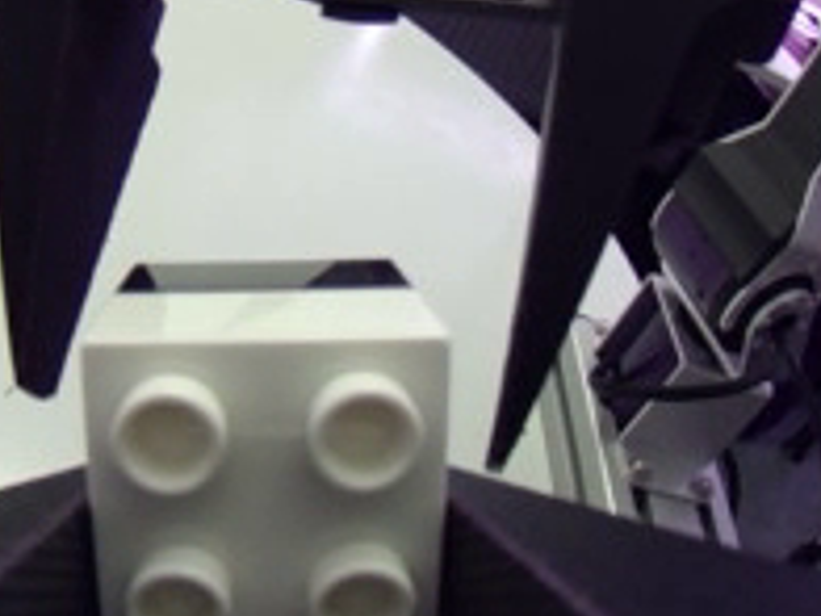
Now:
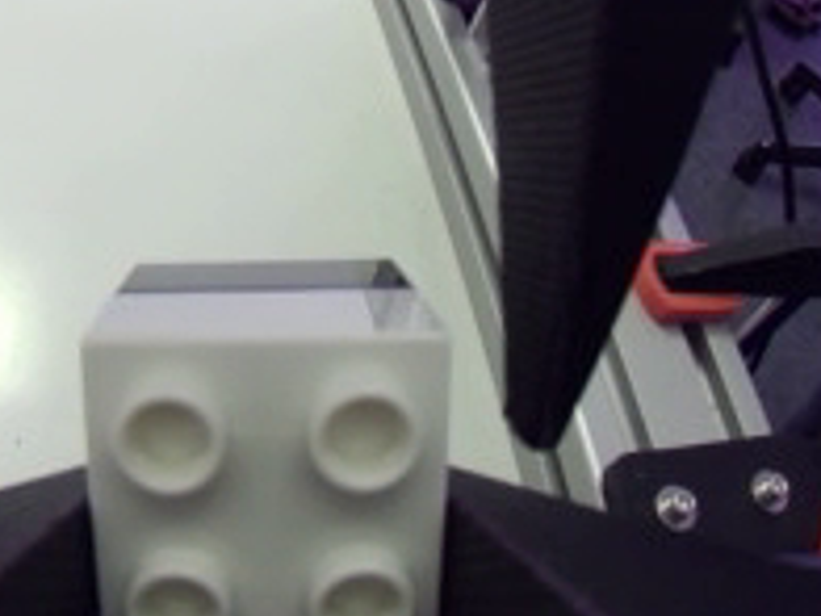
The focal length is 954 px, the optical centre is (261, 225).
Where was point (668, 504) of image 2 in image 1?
out of view
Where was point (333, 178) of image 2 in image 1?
hidden
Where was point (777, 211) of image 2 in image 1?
hidden
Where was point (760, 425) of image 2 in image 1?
out of view
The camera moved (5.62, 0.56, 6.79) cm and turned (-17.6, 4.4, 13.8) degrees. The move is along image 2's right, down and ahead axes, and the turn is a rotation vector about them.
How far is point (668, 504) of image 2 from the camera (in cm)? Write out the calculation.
Same point in image 1: out of view, so can't triangulate
Depth ≈ 24.1 cm
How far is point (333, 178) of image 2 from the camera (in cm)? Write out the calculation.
Same point in image 1: hidden, so can't triangulate
Depth ≈ 35.5 cm
